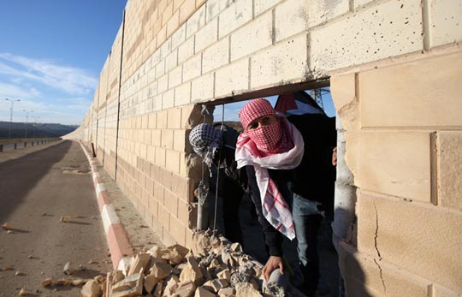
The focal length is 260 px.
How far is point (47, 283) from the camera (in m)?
2.76
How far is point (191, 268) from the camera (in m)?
2.01
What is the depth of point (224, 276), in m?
1.90
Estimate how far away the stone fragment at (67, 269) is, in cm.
303.2
